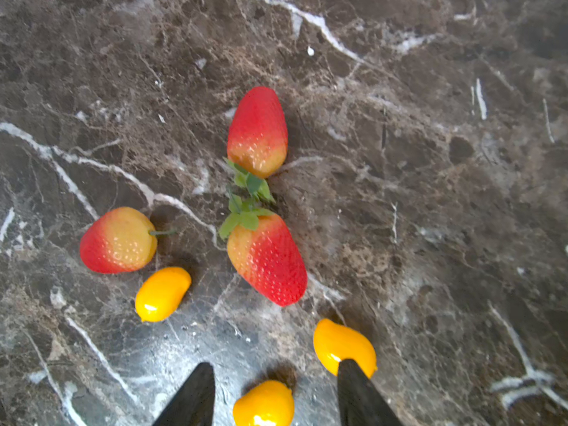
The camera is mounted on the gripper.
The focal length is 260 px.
To pick up the red strawberry at (119, 240), how wide is it across? 4.9 cm.
How far is the red strawberry at (119, 240) from where the picture was taken? 16.4 cm.
